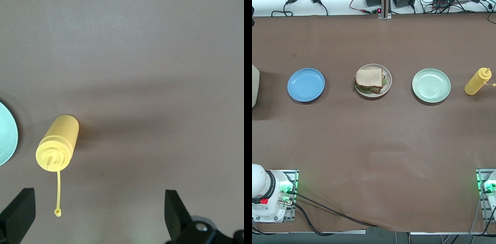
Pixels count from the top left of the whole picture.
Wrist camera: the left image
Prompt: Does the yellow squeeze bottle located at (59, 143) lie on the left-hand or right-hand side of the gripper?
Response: left

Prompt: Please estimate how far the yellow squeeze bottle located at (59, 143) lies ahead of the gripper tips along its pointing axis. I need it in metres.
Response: 0.224

